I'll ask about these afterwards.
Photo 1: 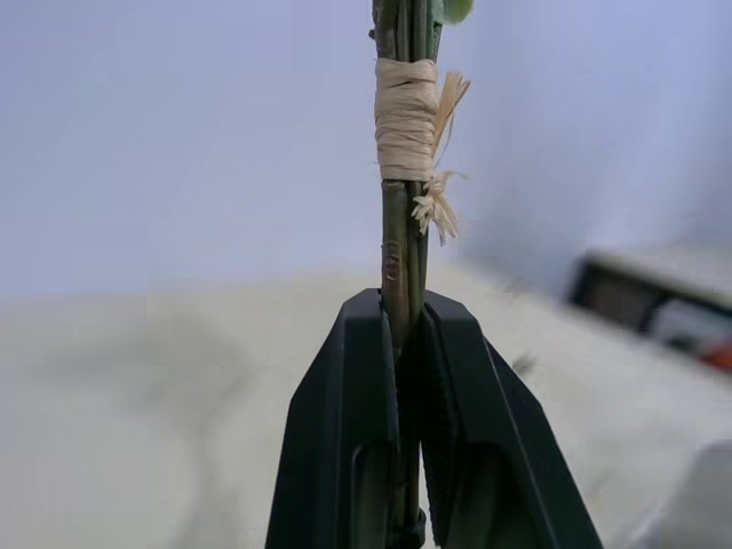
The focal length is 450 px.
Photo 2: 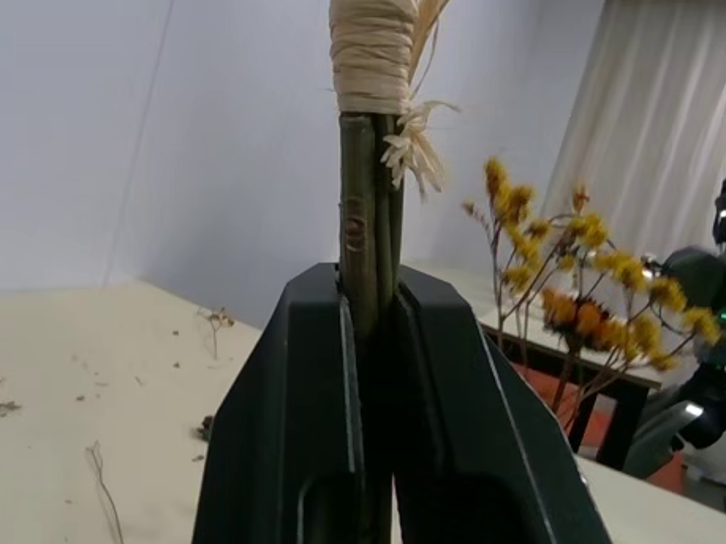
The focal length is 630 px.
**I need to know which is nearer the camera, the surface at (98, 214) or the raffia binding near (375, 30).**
the raffia binding near (375, 30)

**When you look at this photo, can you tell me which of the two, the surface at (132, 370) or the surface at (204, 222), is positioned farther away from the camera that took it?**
the surface at (204, 222)

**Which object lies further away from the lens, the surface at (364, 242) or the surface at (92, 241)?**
the surface at (92, 241)

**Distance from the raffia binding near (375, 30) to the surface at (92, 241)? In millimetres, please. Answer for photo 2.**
716 mm

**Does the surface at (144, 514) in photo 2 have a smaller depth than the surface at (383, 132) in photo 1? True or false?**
false

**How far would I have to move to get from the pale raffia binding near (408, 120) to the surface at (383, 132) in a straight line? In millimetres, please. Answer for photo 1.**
5 mm

